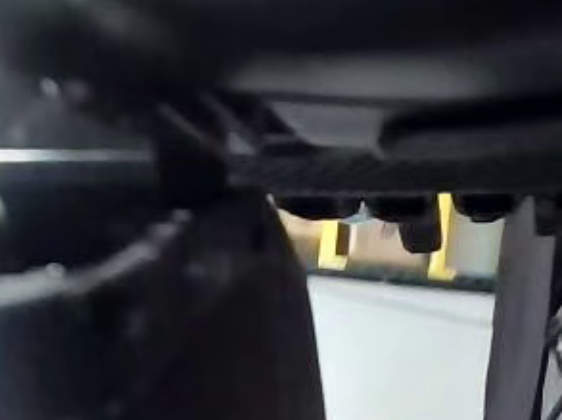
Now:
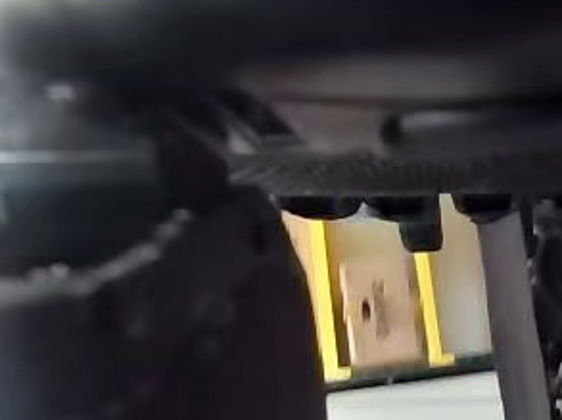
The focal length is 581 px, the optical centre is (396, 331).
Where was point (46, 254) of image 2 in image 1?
on the gripper
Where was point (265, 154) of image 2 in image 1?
on the gripper
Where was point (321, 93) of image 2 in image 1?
on the gripper
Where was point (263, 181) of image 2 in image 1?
on the gripper
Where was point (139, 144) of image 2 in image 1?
on the gripper
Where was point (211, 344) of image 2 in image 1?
on the gripper
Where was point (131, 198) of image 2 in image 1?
on the gripper
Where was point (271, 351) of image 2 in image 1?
on the gripper
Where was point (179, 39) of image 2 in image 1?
on the gripper
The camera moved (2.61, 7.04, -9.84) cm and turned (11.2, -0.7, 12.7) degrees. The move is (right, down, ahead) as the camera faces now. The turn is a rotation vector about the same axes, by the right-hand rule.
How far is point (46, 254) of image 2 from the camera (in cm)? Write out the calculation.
In image 1: it moves with the camera, so can't triangulate
Depth ≈ 4.4 cm
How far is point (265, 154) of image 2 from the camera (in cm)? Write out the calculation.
In image 1: it moves with the camera, so can't triangulate
Depth ≈ 6.3 cm
